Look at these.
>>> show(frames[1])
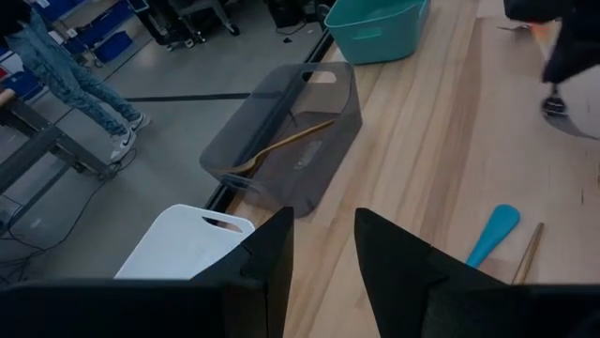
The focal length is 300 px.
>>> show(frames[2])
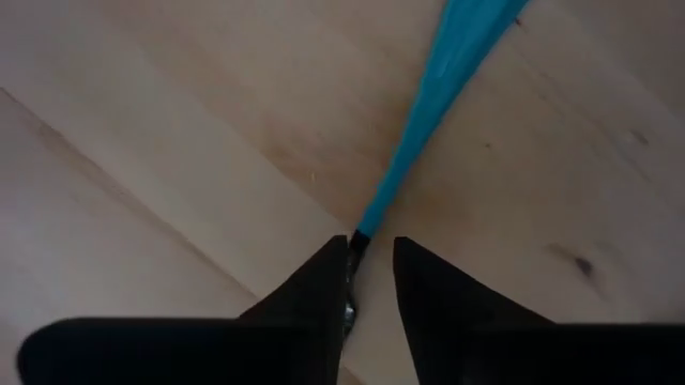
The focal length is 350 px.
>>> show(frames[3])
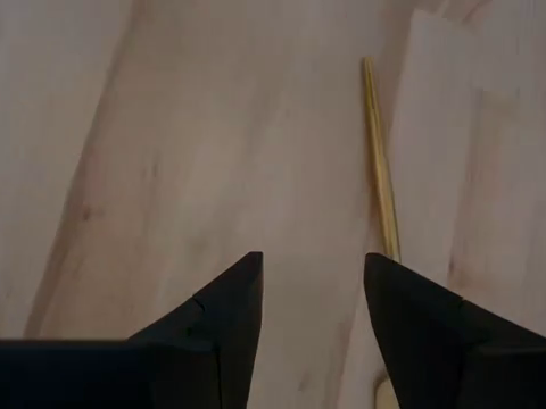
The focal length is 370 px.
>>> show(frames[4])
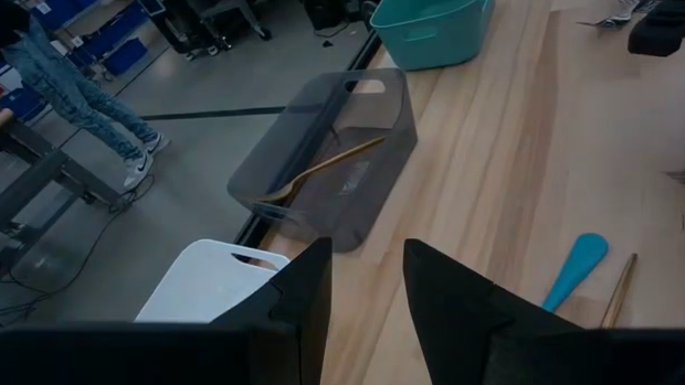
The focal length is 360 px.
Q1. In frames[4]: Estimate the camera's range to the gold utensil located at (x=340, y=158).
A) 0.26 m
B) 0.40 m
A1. B

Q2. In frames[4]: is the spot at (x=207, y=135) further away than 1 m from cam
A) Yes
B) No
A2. A

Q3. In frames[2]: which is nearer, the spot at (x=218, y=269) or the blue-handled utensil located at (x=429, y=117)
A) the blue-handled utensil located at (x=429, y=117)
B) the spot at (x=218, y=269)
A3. A

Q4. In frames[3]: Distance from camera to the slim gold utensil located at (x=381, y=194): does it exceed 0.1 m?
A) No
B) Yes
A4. B

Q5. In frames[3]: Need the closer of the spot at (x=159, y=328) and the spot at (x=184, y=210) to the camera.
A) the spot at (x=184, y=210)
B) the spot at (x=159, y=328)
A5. B

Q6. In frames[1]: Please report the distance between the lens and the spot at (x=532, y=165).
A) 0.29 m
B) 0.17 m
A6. A

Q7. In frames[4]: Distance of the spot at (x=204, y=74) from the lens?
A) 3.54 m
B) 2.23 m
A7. A

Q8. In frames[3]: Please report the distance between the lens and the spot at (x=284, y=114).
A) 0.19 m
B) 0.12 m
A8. A

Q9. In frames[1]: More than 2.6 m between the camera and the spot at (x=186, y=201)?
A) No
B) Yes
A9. A

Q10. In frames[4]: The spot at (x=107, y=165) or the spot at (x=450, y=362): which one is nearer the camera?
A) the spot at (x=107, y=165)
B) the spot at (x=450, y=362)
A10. B

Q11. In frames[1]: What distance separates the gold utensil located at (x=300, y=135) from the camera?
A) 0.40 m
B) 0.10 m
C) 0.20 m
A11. A

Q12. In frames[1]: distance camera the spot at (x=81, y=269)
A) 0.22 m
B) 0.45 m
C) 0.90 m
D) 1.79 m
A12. D

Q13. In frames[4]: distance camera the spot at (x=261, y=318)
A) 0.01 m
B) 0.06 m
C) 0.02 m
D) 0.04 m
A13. B

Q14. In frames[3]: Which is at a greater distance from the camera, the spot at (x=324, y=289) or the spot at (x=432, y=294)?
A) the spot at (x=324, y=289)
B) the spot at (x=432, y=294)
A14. A

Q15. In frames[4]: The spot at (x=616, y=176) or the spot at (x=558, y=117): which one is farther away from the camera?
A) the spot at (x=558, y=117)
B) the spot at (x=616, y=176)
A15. A

